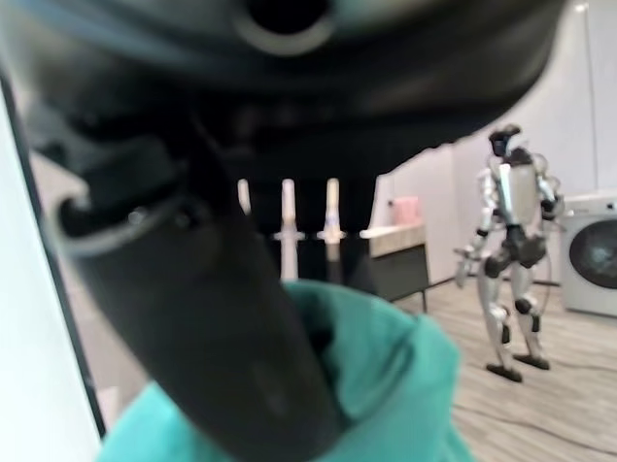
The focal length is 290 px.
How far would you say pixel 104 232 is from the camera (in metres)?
0.05

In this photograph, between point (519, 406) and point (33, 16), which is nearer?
point (33, 16)

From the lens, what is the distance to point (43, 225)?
29.7 cm

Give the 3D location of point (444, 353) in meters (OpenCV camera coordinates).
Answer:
(0.040, 0.037, 0.086)

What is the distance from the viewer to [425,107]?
0.180ft

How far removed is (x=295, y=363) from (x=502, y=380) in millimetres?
1538

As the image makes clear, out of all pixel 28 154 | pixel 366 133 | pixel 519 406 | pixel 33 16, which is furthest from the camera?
pixel 519 406

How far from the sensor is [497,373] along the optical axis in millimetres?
1282

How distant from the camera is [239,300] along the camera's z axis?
0.06m

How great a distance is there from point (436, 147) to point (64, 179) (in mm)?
372

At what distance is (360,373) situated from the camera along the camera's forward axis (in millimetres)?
80

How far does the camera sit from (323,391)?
7.1 cm

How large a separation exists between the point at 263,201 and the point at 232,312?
2.02 inches

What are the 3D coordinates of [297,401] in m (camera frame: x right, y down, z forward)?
(-0.002, 0.039, 0.066)

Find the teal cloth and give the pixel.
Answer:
[387, 386]

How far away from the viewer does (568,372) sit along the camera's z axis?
118.0cm

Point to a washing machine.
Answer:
(592, 252)
